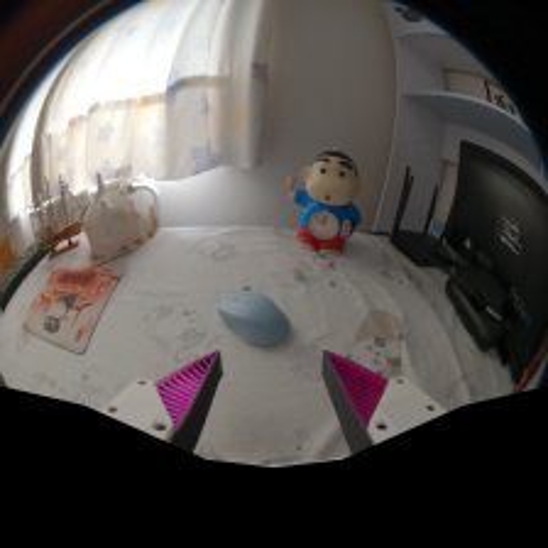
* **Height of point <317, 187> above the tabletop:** 14.2 cm
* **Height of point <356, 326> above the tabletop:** 0.0 cm
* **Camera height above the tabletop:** 22.9 cm
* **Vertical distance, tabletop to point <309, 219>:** 6.9 cm
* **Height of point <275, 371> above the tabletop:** 0.0 cm
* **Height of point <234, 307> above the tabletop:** 2.9 cm
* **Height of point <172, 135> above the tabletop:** 23.8 cm
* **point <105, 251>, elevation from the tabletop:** 2.8 cm
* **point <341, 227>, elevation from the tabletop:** 6.7 cm
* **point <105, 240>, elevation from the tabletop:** 5.1 cm
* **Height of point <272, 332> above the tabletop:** 1.9 cm
